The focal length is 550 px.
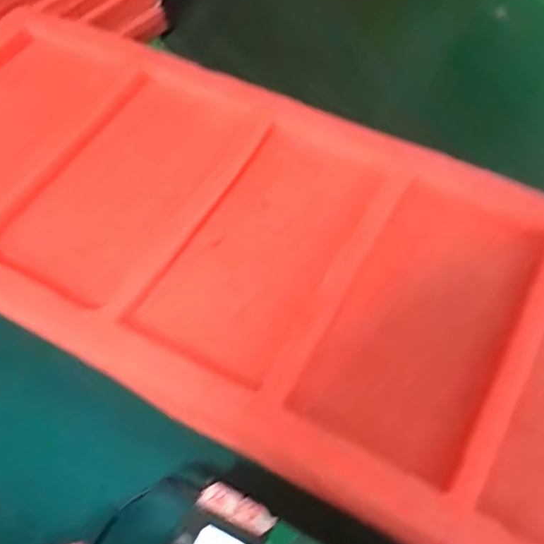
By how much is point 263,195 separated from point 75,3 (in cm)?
29.1

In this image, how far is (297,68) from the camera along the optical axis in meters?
0.61

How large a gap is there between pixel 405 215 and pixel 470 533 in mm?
179

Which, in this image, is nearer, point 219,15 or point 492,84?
point 492,84

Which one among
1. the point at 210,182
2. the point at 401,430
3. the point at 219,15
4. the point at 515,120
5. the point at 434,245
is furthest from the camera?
the point at 219,15

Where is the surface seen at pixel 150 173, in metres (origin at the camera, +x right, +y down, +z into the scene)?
(-0.075, -0.062, 0.371)

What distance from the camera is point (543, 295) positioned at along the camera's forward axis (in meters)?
0.29

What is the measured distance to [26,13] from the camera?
0.46 meters

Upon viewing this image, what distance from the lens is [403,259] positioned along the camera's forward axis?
0.32 meters

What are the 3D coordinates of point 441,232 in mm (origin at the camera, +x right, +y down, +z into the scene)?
(103, -23, 321)

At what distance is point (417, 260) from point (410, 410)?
0.09m

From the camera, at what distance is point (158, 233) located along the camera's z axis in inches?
13.56

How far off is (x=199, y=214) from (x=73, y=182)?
8.2cm

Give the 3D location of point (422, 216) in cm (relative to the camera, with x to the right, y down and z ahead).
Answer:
(9.3, -3.3, 32.6)

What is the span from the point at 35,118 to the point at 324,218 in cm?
20.9

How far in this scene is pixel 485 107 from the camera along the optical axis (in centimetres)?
52.5

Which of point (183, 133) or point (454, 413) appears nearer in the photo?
point (454, 413)

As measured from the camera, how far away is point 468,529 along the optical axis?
24.3 cm

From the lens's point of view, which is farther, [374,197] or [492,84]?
[492,84]

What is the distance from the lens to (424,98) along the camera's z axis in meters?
0.54

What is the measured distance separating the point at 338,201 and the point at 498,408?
0.501 ft

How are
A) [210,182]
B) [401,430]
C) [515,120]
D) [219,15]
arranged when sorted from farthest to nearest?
1. [219,15]
2. [515,120]
3. [210,182]
4. [401,430]

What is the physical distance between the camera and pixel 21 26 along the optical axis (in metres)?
0.45
